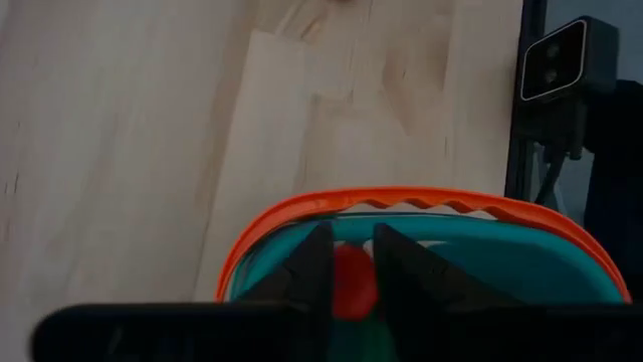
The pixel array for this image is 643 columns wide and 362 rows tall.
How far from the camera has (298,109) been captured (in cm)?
21.3

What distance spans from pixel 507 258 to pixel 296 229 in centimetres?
9.2

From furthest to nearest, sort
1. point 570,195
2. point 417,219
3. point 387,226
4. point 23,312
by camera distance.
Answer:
1. point 570,195
2. point 23,312
3. point 417,219
4. point 387,226

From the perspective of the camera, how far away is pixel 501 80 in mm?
242

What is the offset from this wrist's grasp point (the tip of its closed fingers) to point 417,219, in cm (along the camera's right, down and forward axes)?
(2.6, -0.5, 1.6)

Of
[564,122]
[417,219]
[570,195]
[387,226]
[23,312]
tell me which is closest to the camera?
[387,226]

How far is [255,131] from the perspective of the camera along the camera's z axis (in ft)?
0.678

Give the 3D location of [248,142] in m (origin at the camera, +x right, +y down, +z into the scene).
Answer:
(-0.047, -0.026, 0.205)

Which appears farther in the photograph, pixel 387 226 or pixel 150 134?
pixel 150 134

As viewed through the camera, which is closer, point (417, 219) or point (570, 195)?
point (417, 219)

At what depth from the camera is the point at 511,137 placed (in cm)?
23.8

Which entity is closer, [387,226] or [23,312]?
[387,226]

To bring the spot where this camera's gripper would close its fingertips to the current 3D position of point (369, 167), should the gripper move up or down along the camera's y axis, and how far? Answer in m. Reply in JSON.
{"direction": "up", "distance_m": 0.030}

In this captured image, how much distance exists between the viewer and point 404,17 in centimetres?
23.4

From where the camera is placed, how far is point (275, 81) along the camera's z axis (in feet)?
0.696

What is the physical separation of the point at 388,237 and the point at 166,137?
0.161m

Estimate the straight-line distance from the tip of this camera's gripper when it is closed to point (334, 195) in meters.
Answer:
0.024

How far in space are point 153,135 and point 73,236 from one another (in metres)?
0.072

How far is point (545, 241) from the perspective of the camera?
0.429 ft

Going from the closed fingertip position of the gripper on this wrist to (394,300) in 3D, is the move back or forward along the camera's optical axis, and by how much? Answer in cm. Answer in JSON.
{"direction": "back", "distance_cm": 2.6}

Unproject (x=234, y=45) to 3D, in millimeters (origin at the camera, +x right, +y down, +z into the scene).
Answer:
(-58, -90, 210)

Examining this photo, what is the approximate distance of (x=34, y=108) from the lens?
0.612ft

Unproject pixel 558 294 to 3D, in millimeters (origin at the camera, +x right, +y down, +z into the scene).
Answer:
(102, 48, 141)

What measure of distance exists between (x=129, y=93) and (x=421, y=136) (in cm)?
19.0

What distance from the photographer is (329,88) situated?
0.218 m

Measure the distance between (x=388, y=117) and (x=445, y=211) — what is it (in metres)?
0.104
